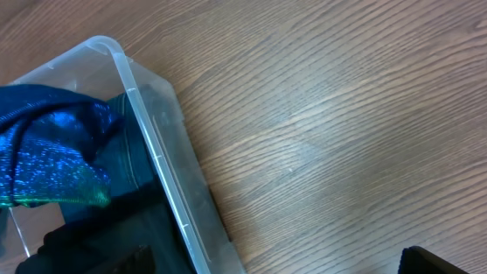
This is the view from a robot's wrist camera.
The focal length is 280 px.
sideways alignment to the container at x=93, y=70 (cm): left 23.6
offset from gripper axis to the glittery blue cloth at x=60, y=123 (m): left 0.240, then down 0.025
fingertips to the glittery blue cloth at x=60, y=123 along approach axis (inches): 8.8
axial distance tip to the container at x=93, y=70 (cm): 29.8
